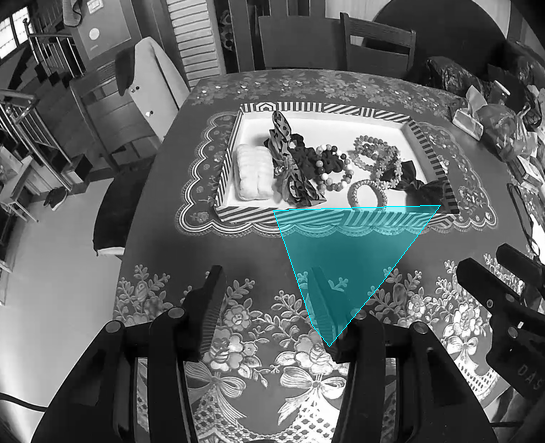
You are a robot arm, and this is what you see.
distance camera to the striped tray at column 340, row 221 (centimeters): 24.6
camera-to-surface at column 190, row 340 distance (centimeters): 6.6
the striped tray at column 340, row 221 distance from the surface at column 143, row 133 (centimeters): 86.0
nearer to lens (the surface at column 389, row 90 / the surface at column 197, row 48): surface at column 389, row 90
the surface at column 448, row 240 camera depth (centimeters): 24.0
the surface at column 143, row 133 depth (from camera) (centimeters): 73.6
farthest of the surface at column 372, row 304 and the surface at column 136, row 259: surface at column 136, row 259
